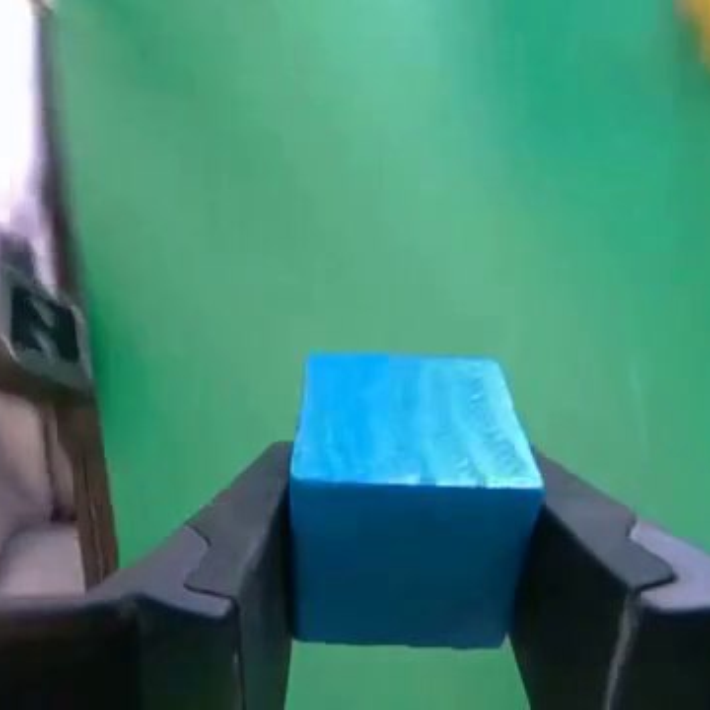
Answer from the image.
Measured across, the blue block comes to 0.030 metres.
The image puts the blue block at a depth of 0.077 metres.
